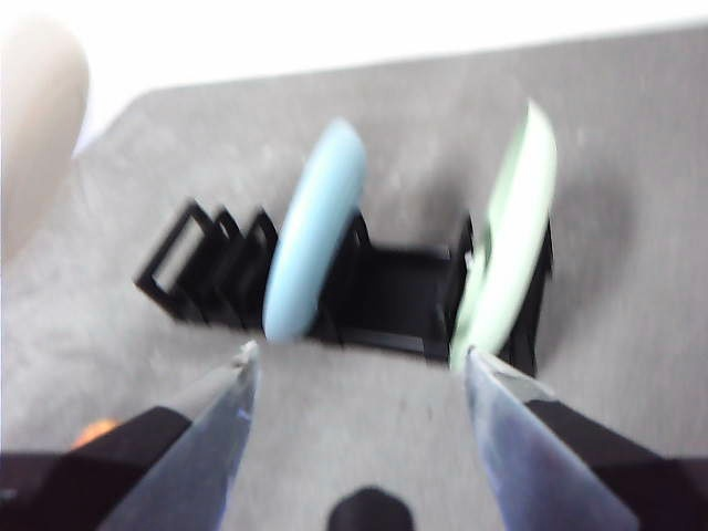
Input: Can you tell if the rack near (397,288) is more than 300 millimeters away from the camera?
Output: Yes
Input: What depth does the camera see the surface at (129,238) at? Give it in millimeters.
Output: 713 millimeters
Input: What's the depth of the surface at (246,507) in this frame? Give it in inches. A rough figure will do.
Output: 16 inches
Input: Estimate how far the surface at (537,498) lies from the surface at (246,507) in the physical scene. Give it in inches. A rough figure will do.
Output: 15 inches
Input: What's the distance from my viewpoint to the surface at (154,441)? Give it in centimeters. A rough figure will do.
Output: 8 centimeters
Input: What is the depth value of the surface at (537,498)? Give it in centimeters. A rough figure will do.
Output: 9 centimeters
